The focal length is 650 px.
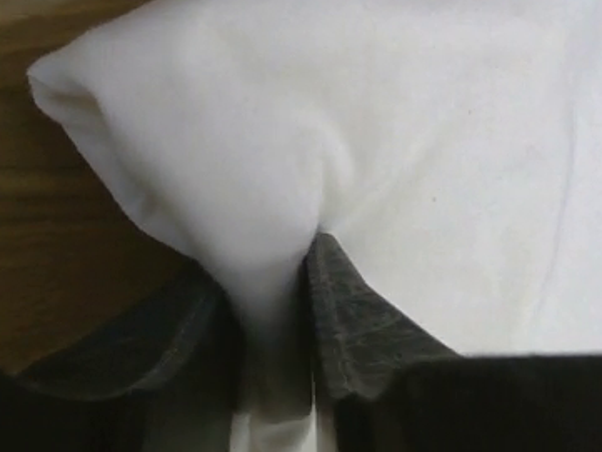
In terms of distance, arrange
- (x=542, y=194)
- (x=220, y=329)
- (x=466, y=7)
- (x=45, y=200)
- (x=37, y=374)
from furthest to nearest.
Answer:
1. (x=542, y=194)
2. (x=466, y=7)
3. (x=45, y=200)
4. (x=220, y=329)
5. (x=37, y=374)

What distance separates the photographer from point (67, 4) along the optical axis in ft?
0.37

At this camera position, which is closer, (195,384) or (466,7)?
(195,384)

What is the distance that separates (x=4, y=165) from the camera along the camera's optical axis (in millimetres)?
118

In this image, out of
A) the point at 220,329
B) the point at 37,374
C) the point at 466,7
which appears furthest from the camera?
the point at 466,7

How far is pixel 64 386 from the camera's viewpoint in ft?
0.22

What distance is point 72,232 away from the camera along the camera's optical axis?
130 mm

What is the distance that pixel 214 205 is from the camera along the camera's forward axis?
0.12 meters

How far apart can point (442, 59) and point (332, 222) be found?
47 millimetres

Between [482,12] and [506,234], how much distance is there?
63mm

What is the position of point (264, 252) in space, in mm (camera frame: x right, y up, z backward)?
(-7, -5, -128)

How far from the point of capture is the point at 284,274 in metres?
0.13

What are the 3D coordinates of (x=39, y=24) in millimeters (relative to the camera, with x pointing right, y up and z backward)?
(-46, 35, -111)

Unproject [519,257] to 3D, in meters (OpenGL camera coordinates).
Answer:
(0.063, -0.009, -0.190)

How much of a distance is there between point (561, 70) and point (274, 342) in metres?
0.11

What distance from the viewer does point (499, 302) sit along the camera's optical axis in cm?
19.1

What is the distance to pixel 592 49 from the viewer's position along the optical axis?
0.18m

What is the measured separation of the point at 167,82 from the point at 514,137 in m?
0.10

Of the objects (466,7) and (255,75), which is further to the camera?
(466,7)

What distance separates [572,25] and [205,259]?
118 millimetres

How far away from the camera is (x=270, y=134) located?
0.13m

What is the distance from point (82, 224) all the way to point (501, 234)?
112 millimetres

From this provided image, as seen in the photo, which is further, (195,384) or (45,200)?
(45,200)
